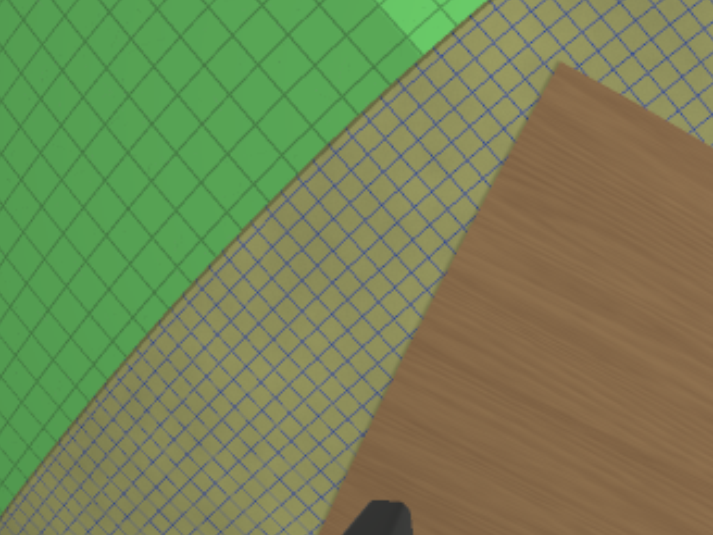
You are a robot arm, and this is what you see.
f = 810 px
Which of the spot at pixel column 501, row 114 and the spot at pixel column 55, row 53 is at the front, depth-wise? The spot at pixel column 501, row 114
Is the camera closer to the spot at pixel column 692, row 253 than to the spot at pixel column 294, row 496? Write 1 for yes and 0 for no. 1
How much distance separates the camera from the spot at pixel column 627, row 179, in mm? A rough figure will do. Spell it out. Two hundred seventy-eight millimetres
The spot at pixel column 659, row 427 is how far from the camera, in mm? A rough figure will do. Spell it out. Two hundred ninety-three millimetres
